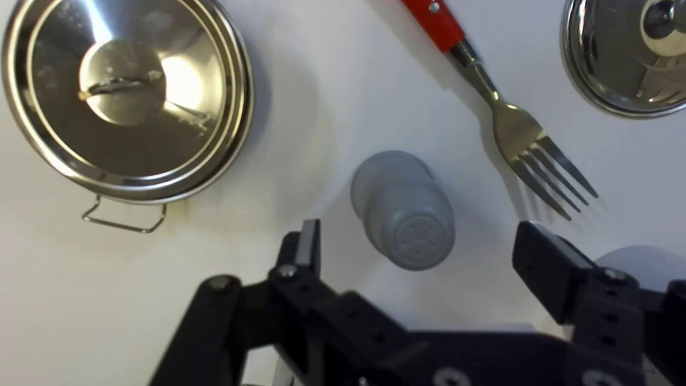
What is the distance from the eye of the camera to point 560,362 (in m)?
0.087

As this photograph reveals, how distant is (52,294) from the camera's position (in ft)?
0.734

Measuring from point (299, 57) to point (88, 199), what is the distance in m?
0.136

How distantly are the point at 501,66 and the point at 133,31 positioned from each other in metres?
0.167

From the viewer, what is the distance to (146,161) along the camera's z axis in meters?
0.171

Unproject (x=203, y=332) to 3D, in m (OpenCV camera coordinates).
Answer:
(-0.033, 0.032, 0.092)

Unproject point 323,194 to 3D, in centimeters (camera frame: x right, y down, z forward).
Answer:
(-1.1, 0.0, 21.1)

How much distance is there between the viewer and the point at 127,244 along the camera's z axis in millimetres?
217

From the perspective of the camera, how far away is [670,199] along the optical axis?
0.701ft

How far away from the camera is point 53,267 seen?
220mm

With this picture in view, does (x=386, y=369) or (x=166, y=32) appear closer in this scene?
(x=386, y=369)

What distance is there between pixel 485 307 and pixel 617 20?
0.527ft

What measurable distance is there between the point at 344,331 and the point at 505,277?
0.165 m

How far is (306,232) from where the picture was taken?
146 mm

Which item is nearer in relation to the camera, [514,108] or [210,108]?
[210,108]

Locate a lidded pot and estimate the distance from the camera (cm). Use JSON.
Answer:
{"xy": [128, 134], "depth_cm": 16.8}

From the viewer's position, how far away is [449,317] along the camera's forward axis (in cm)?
22.9

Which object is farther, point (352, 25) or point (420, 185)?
point (352, 25)
